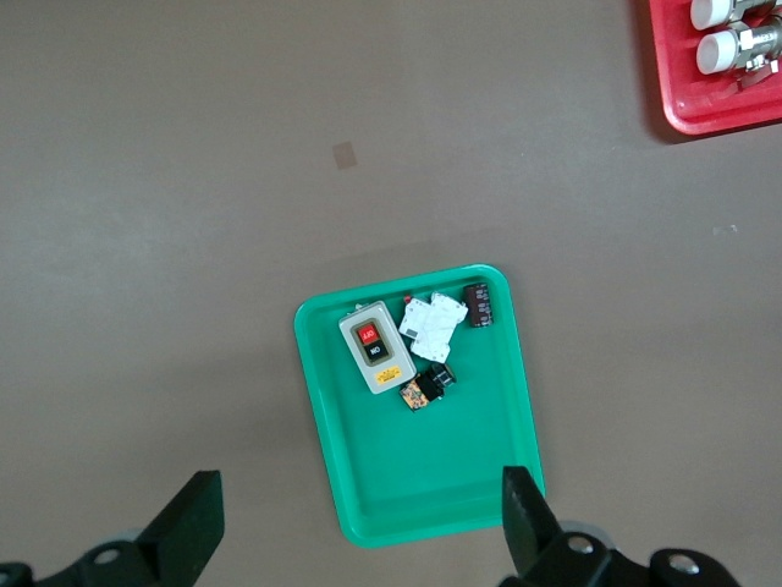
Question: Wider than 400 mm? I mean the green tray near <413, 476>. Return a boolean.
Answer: False

